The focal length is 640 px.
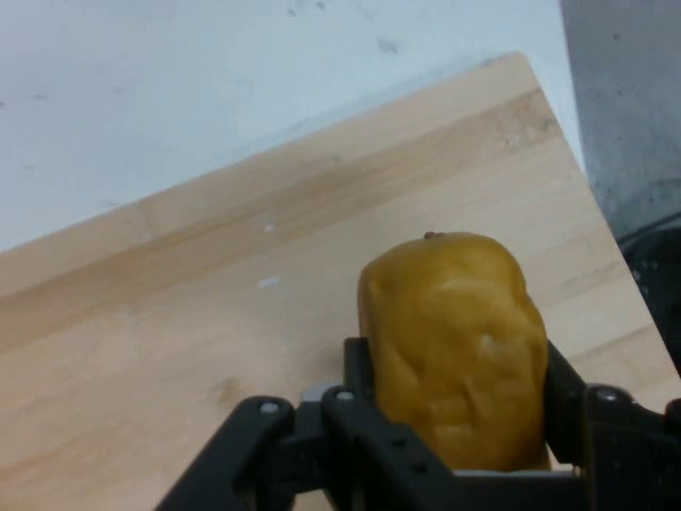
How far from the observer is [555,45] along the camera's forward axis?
0.32 m

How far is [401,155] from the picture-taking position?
296 millimetres

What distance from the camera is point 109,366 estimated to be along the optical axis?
0.28m

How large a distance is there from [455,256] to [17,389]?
8.27 inches

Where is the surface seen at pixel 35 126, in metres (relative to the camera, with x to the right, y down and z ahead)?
(-0.144, -0.061, 0.307)

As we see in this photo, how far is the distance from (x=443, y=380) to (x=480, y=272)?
2.8cm

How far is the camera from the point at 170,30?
0.32 metres

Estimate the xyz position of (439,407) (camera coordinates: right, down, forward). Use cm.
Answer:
(2.3, 3.6, 15.3)

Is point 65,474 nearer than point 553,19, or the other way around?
point 65,474

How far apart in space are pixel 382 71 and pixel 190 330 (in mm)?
155

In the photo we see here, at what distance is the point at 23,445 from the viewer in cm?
27.5

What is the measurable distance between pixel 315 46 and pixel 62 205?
0.14m

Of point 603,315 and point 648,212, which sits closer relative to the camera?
point 603,315

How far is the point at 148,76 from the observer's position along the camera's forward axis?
313mm

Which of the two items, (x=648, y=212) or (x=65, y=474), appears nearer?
(x=65, y=474)

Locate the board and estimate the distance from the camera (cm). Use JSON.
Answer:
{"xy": [214, 299], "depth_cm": 28.4}

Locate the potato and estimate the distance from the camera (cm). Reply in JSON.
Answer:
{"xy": [458, 331], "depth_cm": 15.4}

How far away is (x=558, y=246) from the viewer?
0.29 meters

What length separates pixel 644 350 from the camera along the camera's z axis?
28.9 centimetres
